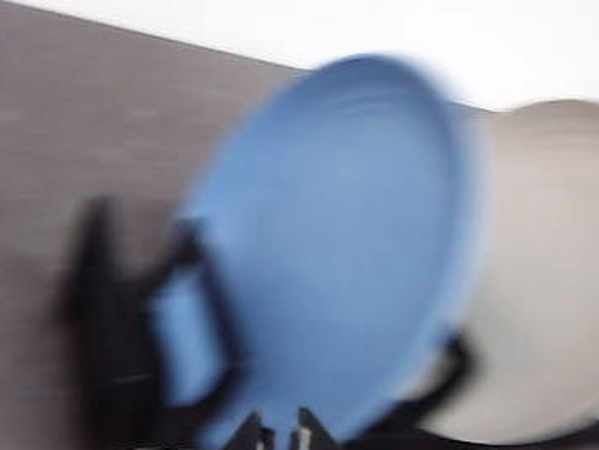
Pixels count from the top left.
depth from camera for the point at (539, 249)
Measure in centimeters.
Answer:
Around 45 cm
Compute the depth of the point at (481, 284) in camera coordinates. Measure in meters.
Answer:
Around 0.47 m
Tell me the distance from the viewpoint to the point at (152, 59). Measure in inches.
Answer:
Around 27 in
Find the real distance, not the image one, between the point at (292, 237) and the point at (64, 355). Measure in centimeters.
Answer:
Around 14 cm
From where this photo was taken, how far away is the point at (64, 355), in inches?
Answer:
Around 15 in
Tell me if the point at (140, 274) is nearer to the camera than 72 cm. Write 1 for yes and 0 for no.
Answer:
1
